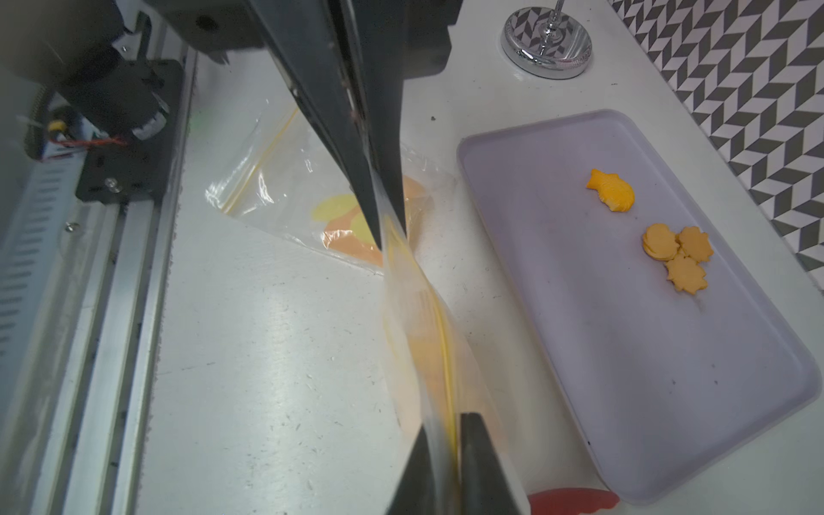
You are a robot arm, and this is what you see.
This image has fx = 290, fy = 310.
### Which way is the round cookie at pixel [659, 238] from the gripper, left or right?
right

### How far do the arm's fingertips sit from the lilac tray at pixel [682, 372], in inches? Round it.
12 inches

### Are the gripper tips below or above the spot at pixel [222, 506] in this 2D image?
above

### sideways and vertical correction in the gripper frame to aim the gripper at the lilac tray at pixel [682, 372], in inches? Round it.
10 inches to the right; 5 inches down

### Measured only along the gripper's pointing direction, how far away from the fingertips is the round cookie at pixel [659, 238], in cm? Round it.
26 centimeters

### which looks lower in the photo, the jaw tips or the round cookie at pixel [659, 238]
the jaw tips

